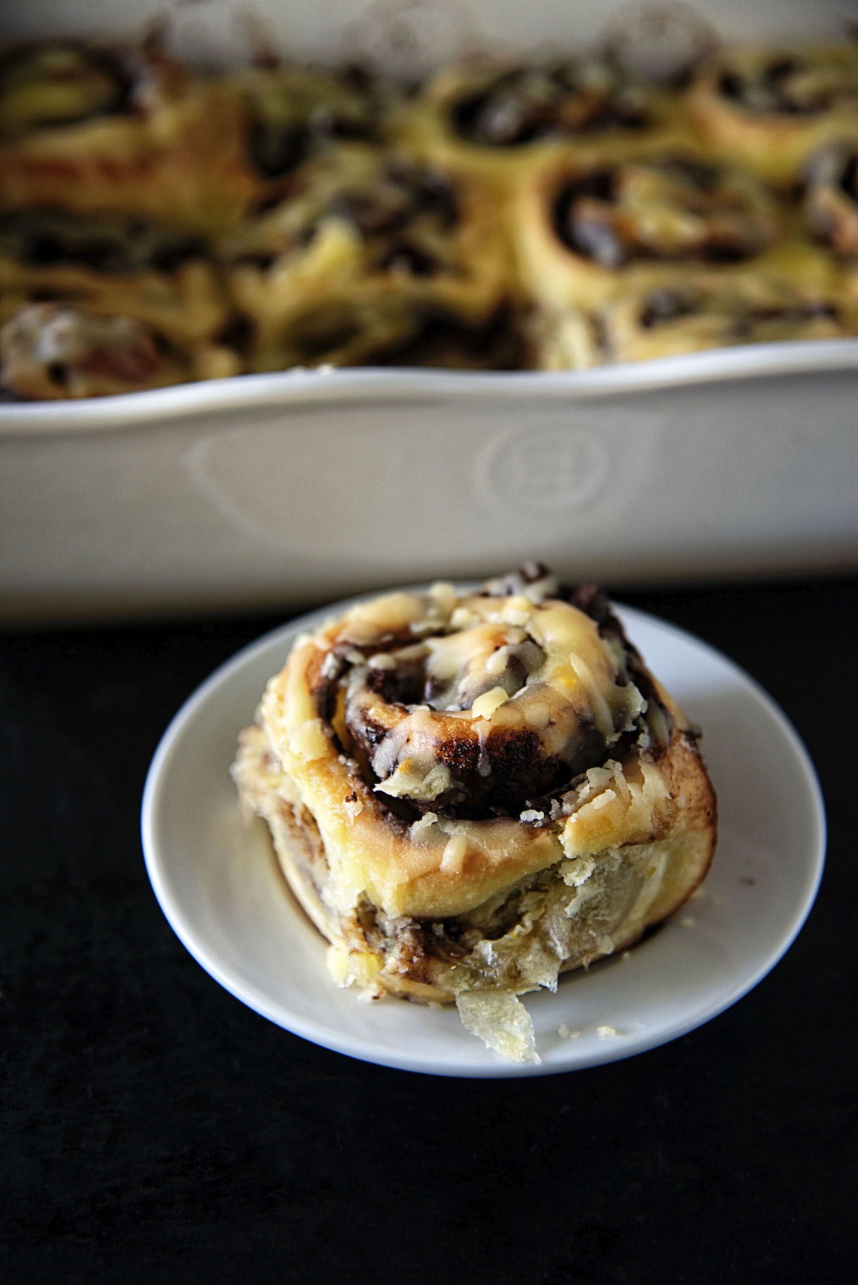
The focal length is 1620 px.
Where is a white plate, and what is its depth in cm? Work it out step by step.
Pixel: (610, 999)
Edges: (153, 886), (821, 870)
Span in pixels = √((821 − 153)² + (886 − 870)²) = 668 px
Real span ≈ 15.3 cm
Distance = focal length × real span ÷ span in pixels = 1620 × 15.3 ÷ 668 = 37.1 cm
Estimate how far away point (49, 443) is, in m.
0.438
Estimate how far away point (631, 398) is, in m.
0.448
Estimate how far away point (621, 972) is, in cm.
36.1
